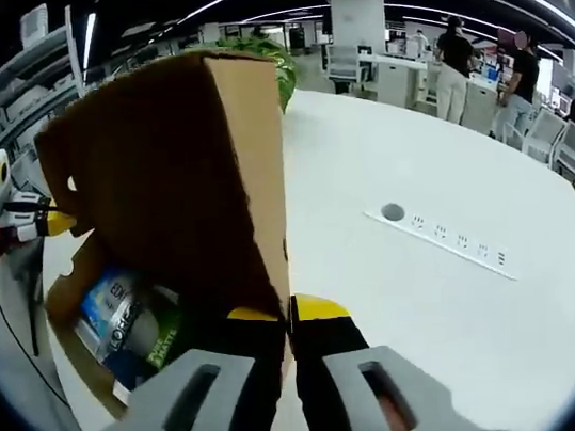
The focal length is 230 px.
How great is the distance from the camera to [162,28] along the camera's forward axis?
357.6cm

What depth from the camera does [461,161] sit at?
418mm

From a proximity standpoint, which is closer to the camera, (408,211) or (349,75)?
(408,211)

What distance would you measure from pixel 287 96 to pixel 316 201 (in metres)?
0.278

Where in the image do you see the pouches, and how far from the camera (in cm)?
[132, 330], 15.7 cm

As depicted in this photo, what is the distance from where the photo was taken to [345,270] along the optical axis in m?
0.274

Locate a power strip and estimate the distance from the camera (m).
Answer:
(447, 235), 0.284 m

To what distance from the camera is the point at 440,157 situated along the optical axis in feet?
1.435

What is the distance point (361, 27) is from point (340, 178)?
208.27 inches

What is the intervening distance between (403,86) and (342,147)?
2.538 m

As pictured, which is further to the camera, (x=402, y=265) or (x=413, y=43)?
(x=413, y=43)

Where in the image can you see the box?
(65, 291)

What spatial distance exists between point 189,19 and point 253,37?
6.206 meters

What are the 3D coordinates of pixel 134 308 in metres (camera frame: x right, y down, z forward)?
(-0.152, 0.098, 0.174)

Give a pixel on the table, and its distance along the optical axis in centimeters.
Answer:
[426,307], 21.7 centimeters

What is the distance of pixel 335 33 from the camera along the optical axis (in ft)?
12.496

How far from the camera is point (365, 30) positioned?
136.73 inches

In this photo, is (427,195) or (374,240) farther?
(427,195)

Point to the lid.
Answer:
[176,169]

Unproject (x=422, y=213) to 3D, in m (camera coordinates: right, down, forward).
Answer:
(0.222, 0.001, 0.322)

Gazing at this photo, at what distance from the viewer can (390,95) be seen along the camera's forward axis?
2.349 meters

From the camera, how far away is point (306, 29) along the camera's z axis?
4.150 meters
